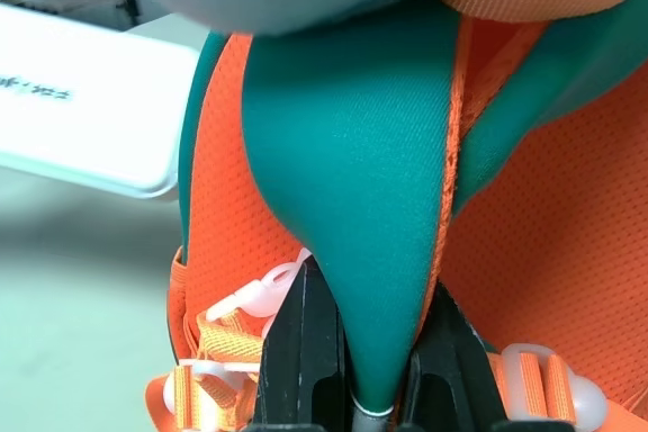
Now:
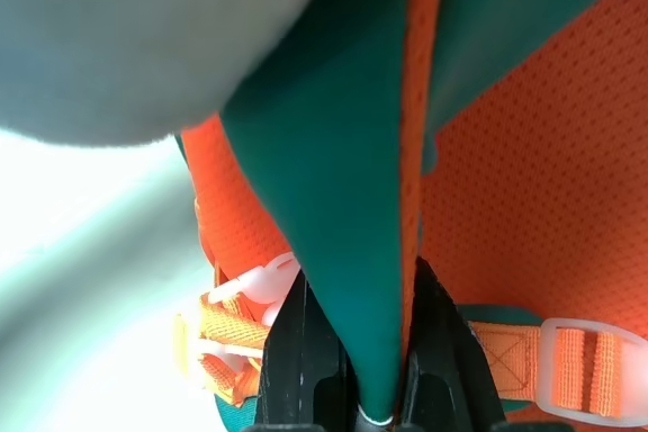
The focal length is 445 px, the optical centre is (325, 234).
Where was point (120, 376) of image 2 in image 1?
out of view
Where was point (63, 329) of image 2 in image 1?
out of view
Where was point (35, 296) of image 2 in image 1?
out of view
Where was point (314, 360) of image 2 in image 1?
on the gripper
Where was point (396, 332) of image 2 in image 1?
on the gripper
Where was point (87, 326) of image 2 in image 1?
out of view
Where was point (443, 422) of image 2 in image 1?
on the gripper
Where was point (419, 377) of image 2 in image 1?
on the gripper
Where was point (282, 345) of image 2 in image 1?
on the gripper
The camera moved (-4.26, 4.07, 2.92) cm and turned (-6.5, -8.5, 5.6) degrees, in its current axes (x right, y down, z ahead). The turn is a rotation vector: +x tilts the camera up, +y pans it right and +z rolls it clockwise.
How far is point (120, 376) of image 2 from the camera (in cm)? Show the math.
Same point in image 1: out of view, so can't triangulate
Estimated depth: about 26.1 cm
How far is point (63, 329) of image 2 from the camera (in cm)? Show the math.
Same point in image 1: out of view, so can't triangulate
Estimated depth: about 29.4 cm
